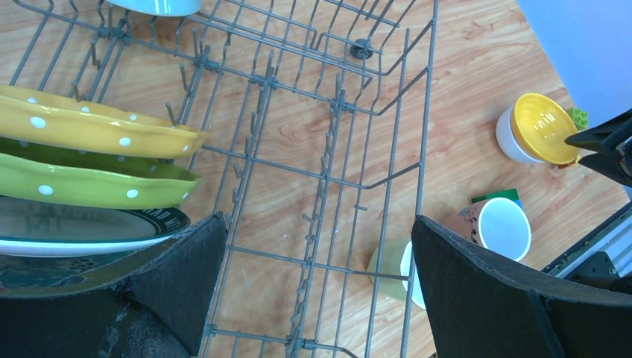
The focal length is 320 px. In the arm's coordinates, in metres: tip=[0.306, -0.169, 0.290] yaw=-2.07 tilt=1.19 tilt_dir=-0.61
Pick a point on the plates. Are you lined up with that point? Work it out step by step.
Plates: at (89, 130)
Going straight down, the gripper lands at: (264, 253)
Offset right in the image ≈ -0.132 m
Offset up in the image ≈ 0.062 m
Image right, in the arm's axes = (cos(yaw), sin(yaw)) = (cos(-2.07), sin(-2.07)) = (-0.479, -0.878)
Image up, in the arm's axes = (-sin(yaw), cos(yaw)) = (0.878, -0.479)
Move = offset right · image right + offset up · image up = -0.132 · (-0.479, -0.878) + 0.062 · (0.878, -0.479) = (0.118, 0.086) m
New position = tip + move = (0.306, -0.169) + (0.118, 0.086) = (0.424, -0.083) m
Distance to move = √(0.118² + 0.086²) = 0.146 m
Lined up (within 0.02 m)? 0.146 ≥ 0.02, so no
